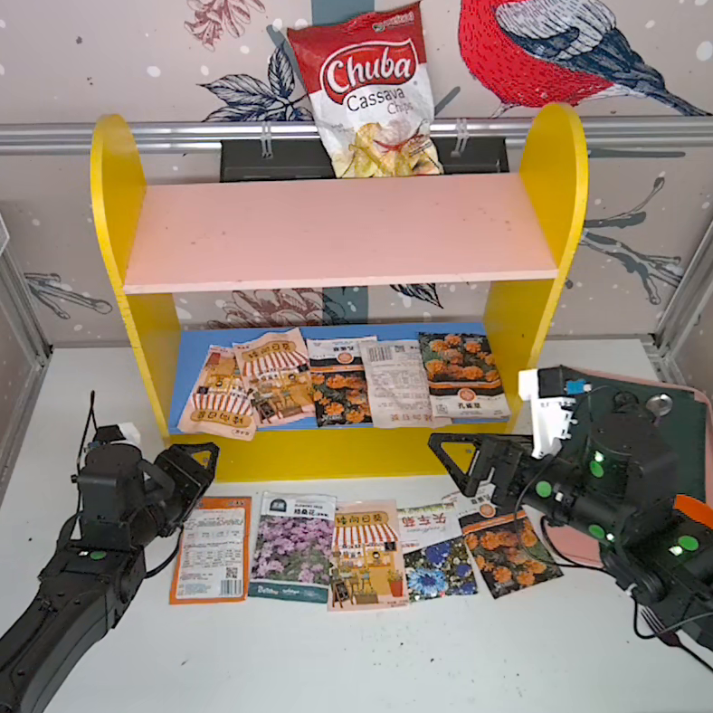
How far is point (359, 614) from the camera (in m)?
0.908
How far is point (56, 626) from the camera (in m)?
0.541
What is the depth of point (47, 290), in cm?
119.6
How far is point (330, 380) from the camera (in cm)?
98.4
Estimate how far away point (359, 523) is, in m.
0.988
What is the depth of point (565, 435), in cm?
65.6
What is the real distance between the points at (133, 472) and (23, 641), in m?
0.196
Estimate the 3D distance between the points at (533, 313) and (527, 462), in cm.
22.4
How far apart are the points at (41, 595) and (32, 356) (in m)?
0.787
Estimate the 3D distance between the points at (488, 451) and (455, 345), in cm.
42.0
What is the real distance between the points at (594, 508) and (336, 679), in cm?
42.9
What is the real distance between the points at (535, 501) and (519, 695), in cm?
33.7
